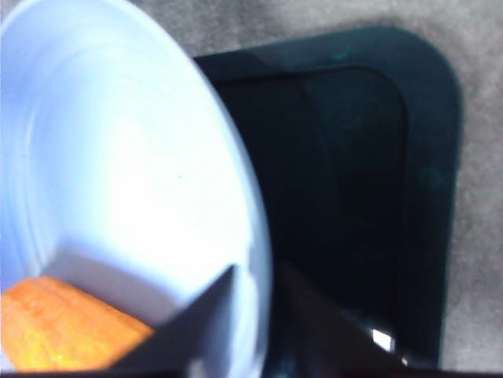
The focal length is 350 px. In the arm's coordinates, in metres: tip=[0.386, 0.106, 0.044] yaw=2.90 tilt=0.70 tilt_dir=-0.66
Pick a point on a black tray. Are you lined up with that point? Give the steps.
Black tray: at (346, 117)
Where the gripper would land if it went straight down: (260, 273)
Error right in the image: about 0.026 m
Error up in the image: about 0.052 m
Image right, in the arm's axes = (cos(yaw), sin(yaw)) = (cos(2.90), sin(2.90)) = (-0.971, 0.239)
Image up, in the arm's axes = (-sin(yaw), cos(yaw)) = (-0.239, -0.971)
Move = error right * image right + error up * image up = 0.026 * (-0.971, 0.239) + 0.052 * (-0.239, -0.971) = (-0.038, -0.044) m
Goal = tip + move = (0.386, 0.106) + (-0.038, -0.044) = (0.348, 0.062) m
Distance to move = sqrt((-0.038)^2 + (-0.044)^2) = 0.058 m
Lined up (within 0.02 m)? 0.058 >= 0.02, so no
